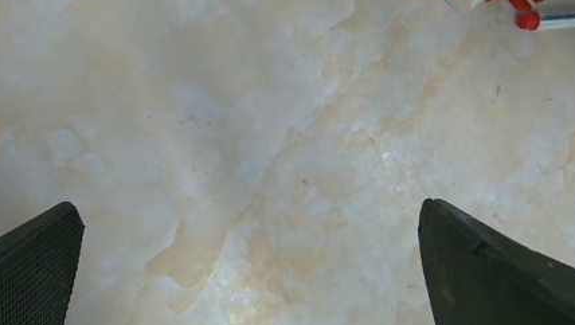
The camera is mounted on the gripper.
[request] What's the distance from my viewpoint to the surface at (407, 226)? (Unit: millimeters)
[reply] I'd say 314mm.
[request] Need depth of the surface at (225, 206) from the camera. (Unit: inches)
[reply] Depth: 11.3in.
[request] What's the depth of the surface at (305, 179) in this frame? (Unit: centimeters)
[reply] I'd estimate 29.8cm.
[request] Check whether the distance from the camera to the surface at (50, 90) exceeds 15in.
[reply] No
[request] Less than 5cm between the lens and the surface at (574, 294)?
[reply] No
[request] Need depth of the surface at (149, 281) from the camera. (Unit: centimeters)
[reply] 27.8cm.
